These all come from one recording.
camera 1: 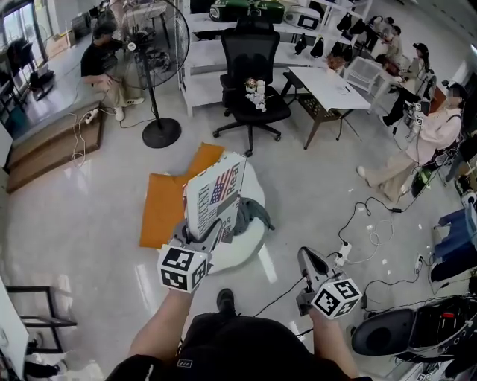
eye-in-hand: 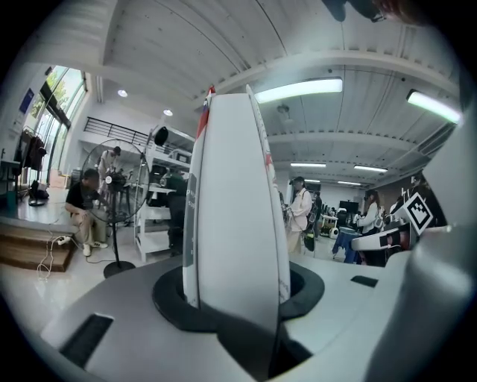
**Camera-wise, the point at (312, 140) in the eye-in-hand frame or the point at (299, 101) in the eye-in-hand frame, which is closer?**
the point at (299, 101) in the eye-in-hand frame

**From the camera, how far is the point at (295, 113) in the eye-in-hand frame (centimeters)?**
193 cm

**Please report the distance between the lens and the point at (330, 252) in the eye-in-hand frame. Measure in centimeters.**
221 cm

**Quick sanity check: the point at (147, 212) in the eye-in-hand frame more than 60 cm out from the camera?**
yes

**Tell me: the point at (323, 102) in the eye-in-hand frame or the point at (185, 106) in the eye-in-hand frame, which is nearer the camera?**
the point at (323, 102) in the eye-in-hand frame

